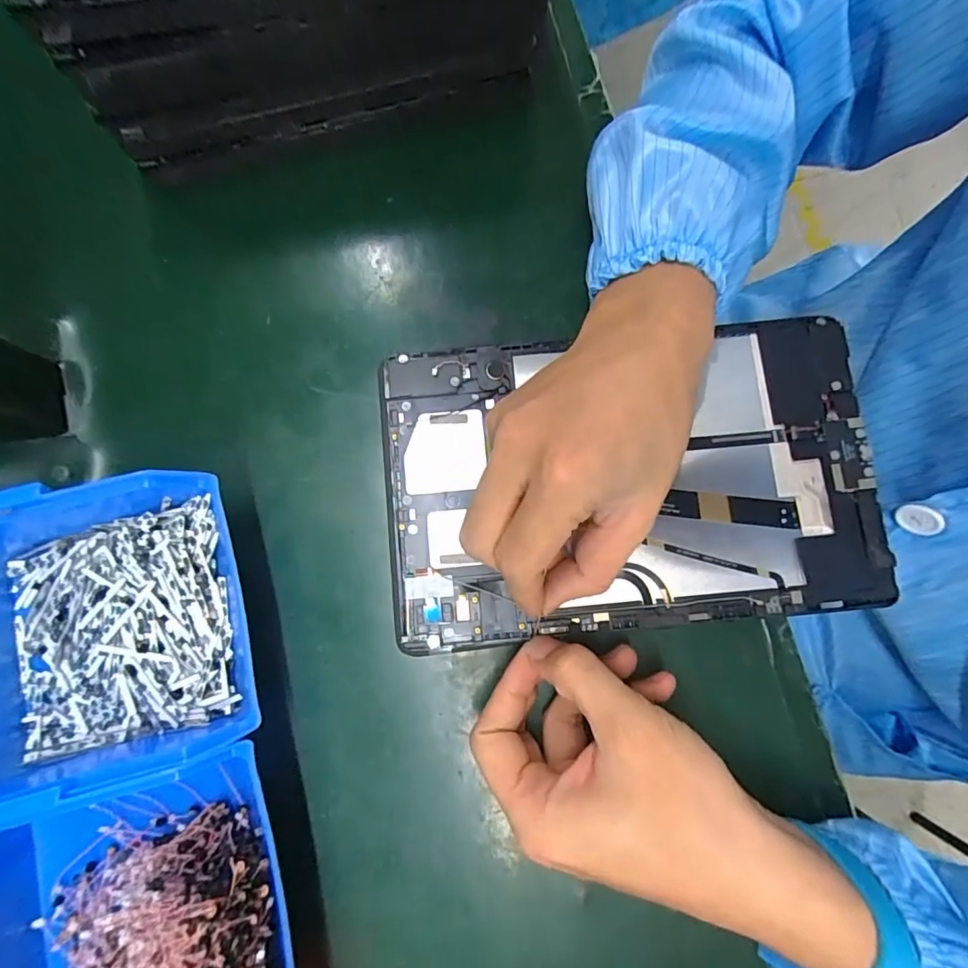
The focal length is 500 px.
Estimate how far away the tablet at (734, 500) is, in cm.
25.4
